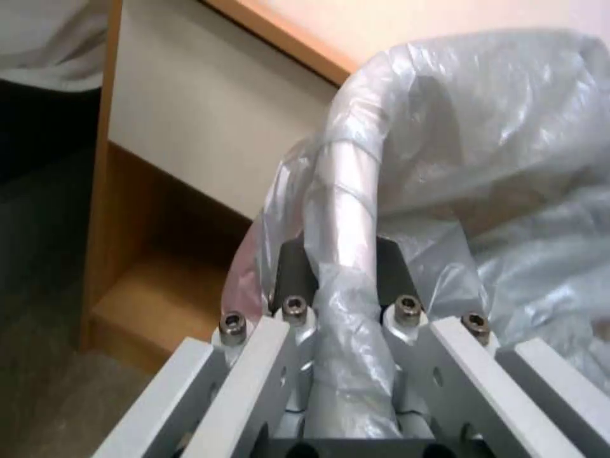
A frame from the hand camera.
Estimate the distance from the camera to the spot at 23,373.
About 16.8 inches.

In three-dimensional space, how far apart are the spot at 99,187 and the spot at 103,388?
About 9.1 inches.

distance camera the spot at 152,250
About 22.9 inches.

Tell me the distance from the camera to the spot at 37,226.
About 18.9 inches.

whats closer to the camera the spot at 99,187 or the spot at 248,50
The spot at 248,50.

